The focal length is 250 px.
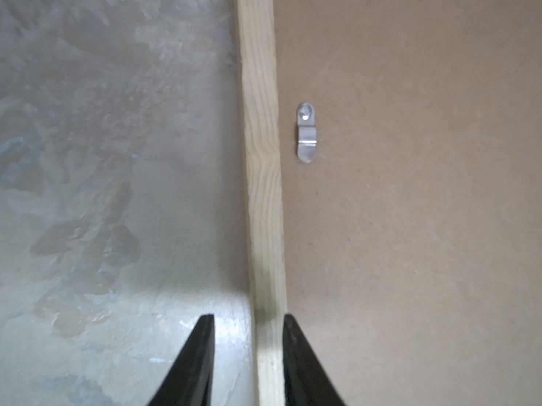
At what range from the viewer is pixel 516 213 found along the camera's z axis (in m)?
0.14

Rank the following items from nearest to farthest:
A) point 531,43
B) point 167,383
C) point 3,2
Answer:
point 167,383 < point 3,2 < point 531,43

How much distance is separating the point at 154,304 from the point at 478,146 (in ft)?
0.58

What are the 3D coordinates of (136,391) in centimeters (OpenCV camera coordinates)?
(-6.8, 8.8, 12.2)

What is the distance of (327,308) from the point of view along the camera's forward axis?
13.0 cm

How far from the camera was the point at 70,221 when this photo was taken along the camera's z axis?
10.6 centimetres

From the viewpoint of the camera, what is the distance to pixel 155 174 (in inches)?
4.34

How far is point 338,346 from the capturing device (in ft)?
0.44

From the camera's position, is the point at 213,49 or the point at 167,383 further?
the point at 213,49

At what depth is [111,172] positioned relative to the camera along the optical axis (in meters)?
0.11

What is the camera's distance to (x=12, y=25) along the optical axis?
0.09 metres

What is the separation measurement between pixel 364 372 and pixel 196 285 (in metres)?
0.10

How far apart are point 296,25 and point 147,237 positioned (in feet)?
0.38

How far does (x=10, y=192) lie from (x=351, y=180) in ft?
0.52

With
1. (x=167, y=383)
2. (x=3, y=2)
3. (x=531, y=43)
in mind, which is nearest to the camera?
(x=167, y=383)

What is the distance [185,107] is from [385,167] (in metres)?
0.10

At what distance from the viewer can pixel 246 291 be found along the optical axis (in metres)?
0.12

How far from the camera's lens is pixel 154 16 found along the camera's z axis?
10.2 cm

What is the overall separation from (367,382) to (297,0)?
18.0 cm

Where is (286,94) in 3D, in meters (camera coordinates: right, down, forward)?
(0.007, -0.048, 0.114)

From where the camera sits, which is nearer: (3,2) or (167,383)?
(167,383)

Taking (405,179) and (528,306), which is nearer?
(405,179)

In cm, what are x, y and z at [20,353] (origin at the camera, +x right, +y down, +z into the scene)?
(-12.0, 6.8, 11.0)
